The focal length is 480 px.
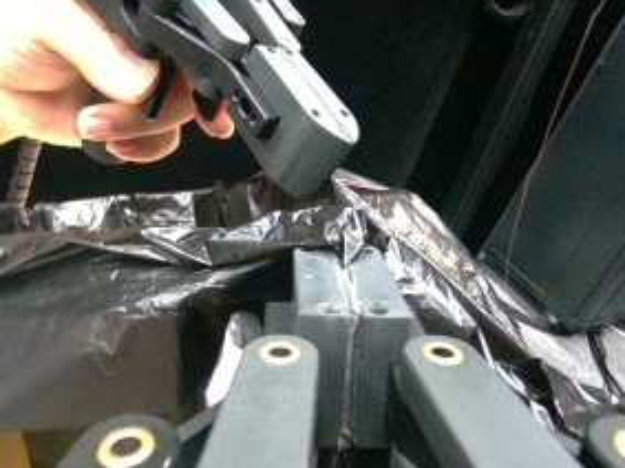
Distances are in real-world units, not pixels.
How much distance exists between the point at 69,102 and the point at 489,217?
5.928 ft

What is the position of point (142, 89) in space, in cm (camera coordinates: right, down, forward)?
(-5.4, -4.6, 15.0)

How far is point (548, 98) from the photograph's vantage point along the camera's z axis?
5.189 ft

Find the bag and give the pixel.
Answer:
[78,312]

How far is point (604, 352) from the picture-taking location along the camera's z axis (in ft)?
5.92

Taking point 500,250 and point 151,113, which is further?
point 500,250

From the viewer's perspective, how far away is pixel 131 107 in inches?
7.48

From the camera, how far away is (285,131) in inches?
4.93

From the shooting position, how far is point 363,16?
1.34m

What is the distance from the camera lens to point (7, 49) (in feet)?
0.59

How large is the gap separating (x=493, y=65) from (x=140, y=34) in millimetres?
1679

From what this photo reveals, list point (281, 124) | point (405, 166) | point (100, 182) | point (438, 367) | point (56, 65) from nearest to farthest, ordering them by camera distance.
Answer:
point (438, 367) → point (281, 124) → point (56, 65) → point (100, 182) → point (405, 166)

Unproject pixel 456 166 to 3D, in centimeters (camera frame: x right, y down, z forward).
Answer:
(53.3, -25.1, 182.1)

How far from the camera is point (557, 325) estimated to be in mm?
1800

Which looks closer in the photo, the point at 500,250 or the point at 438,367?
the point at 438,367

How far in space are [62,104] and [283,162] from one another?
139 millimetres

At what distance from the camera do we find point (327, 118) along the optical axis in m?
0.12

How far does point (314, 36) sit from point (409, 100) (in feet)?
1.37
